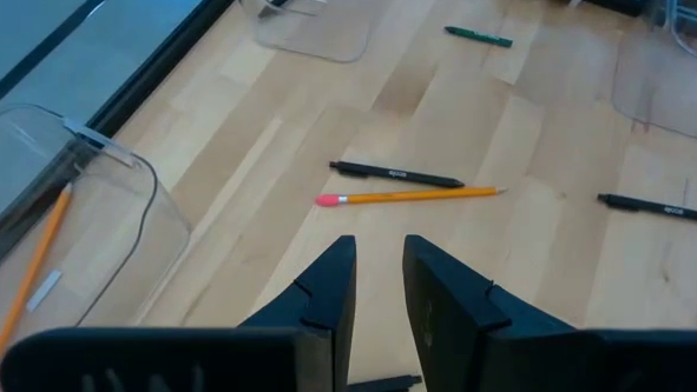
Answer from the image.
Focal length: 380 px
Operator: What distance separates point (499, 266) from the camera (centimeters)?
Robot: ~37.8 cm.
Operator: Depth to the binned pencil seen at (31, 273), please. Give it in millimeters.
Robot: ~358 mm.
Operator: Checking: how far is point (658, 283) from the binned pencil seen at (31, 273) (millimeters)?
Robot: ~609 mm.
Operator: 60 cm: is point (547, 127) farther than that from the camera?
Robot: No.
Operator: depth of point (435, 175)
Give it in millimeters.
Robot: ~410 mm.
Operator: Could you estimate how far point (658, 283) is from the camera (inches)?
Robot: ~14.8 in.
